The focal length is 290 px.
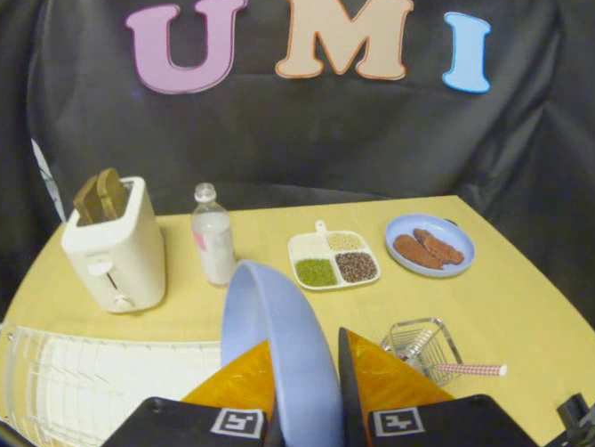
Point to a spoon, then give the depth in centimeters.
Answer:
(470, 370), 22.2 centimeters

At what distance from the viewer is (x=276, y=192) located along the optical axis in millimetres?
833

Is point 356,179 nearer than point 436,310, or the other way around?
point 436,310

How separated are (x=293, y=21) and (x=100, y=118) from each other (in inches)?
22.07

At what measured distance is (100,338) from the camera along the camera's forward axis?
0.364 m

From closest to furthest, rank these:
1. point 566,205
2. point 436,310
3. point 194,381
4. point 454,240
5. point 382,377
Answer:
1. point 382,377
2. point 194,381
3. point 436,310
4. point 454,240
5. point 566,205

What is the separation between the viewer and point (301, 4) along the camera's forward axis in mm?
495

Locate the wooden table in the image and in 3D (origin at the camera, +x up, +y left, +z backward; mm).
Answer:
(528, 316), at (-213, -444, -408)

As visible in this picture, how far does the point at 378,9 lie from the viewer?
0.510 metres

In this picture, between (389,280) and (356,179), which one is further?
(356,179)

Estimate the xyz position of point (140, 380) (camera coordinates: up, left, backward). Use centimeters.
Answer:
(-24.7, 22.3, -30.3)

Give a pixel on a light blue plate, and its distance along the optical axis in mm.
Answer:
[277, 352], 95 mm

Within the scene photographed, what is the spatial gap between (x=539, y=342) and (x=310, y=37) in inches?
35.00

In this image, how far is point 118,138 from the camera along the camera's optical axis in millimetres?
647

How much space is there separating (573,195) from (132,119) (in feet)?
4.497

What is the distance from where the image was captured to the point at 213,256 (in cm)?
45.3

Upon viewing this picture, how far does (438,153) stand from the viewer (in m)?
0.775

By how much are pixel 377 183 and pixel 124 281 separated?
718 millimetres

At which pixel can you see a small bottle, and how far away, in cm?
(212, 239), 43.3 cm

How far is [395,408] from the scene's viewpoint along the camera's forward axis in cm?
6.8

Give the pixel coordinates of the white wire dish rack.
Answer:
(84, 388)

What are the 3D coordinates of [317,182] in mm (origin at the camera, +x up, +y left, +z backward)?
(135, -55, -822)

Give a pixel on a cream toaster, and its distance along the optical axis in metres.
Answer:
(115,253), 0.358 metres
